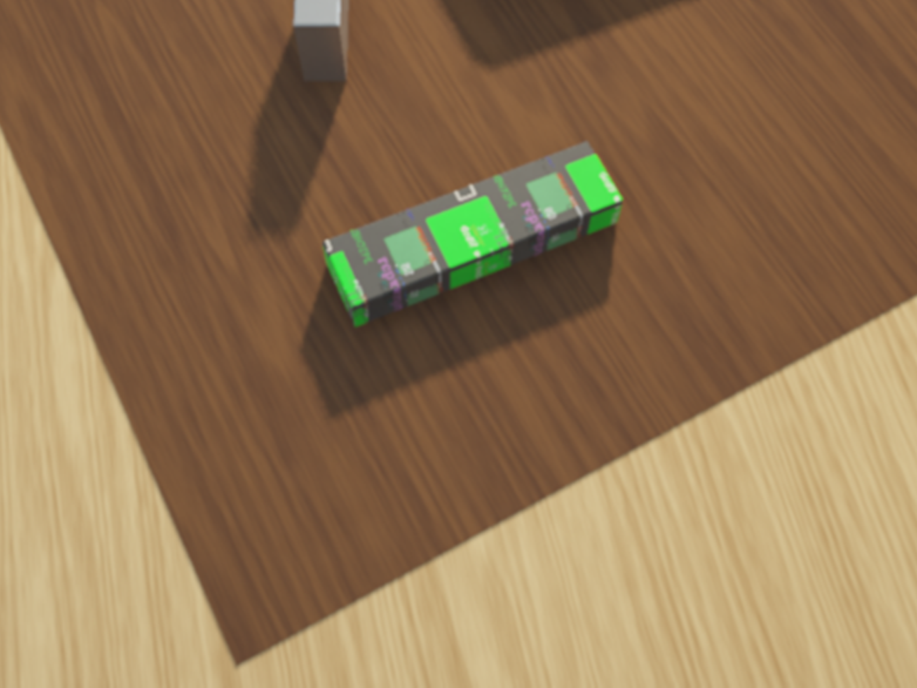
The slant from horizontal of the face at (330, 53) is 90°.
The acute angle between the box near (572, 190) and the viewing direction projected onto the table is 65°.
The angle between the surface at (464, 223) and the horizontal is 0°.
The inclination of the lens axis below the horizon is 67°.
